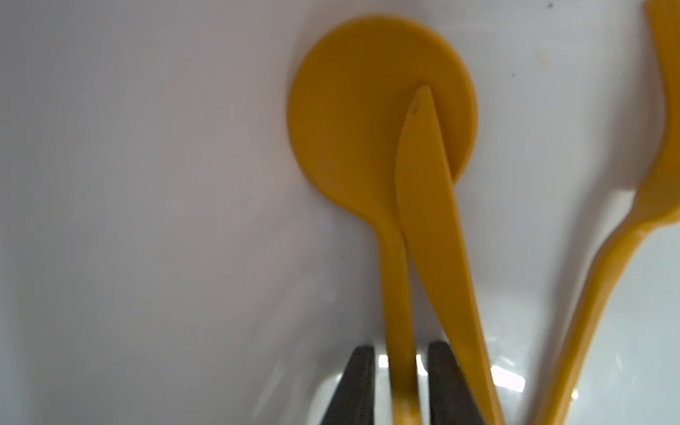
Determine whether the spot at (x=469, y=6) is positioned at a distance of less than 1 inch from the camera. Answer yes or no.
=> No.
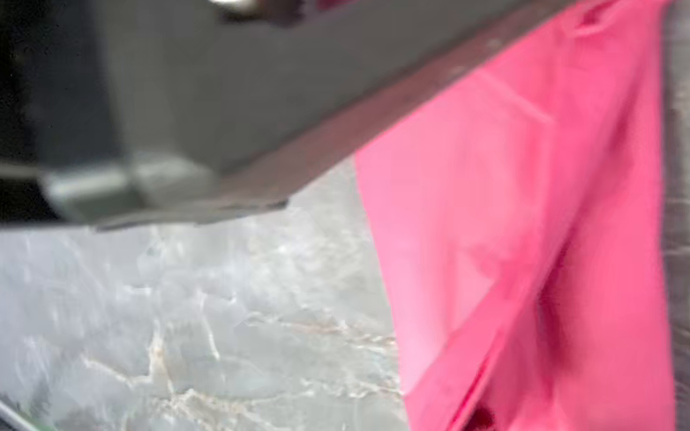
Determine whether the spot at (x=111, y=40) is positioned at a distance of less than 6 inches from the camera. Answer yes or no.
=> Yes.
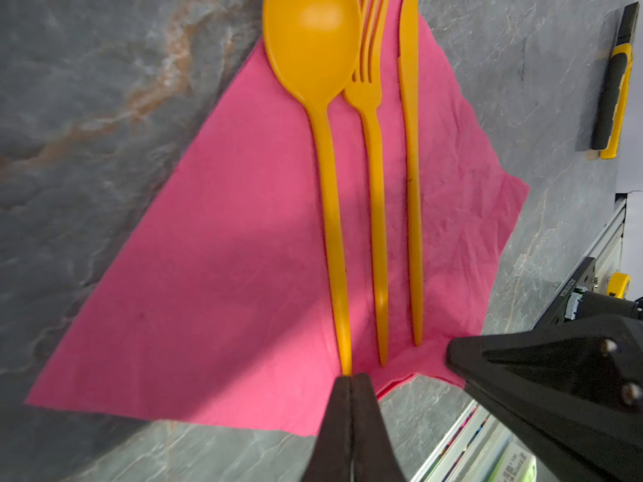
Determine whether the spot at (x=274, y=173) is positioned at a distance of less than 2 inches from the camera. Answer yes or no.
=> No.
